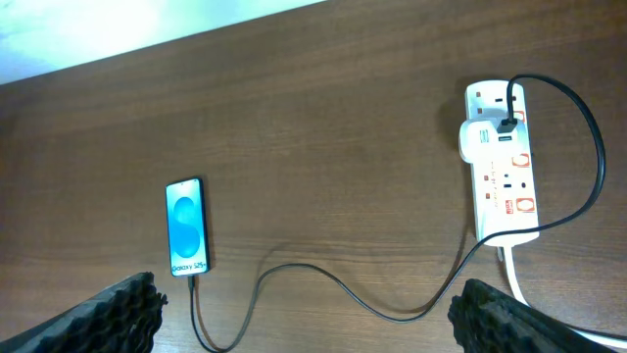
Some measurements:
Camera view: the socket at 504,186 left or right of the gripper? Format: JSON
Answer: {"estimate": "right"}
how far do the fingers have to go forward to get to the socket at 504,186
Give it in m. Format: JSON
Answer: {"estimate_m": 0.276}
